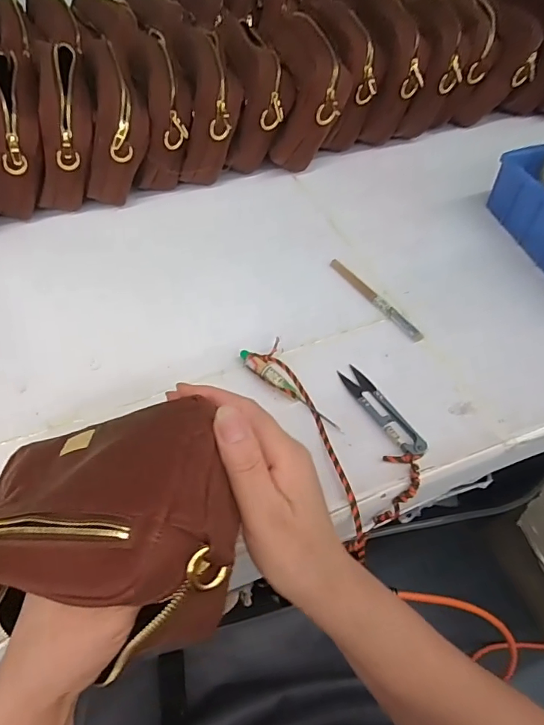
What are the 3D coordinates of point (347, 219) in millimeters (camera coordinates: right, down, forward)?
(99, -189, 648)

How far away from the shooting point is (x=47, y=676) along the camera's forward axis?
0.665 ft

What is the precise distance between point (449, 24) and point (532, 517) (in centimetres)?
75.6

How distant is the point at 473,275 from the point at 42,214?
52.4cm

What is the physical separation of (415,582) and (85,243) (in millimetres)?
1122

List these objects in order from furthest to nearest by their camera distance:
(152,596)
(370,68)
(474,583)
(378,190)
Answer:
(474,583) → (378,190) → (370,68) → (152,596)

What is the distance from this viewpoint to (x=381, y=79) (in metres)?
0.613

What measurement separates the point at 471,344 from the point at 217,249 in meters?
0.318

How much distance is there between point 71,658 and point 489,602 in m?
1.232

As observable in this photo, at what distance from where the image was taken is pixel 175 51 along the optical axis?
0.574 meters

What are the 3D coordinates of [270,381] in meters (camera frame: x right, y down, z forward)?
(-0.003, 0.018, 0.417)

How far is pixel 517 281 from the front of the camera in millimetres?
543

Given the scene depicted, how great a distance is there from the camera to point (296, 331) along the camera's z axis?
0.465 m

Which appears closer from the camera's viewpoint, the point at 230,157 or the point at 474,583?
the point at 230,157

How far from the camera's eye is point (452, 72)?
1.998 feet

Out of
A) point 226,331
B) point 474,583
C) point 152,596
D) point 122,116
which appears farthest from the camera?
point 474,583

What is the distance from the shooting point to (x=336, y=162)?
66.4cm

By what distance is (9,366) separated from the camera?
1.422ft

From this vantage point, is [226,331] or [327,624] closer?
[327,624]

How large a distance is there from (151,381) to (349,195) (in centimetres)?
39.1

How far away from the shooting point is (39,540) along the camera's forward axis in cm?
20.9

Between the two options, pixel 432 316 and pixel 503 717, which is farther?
pixel 432 316

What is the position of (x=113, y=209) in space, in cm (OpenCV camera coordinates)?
(-19.9, -19.0, 58.7)
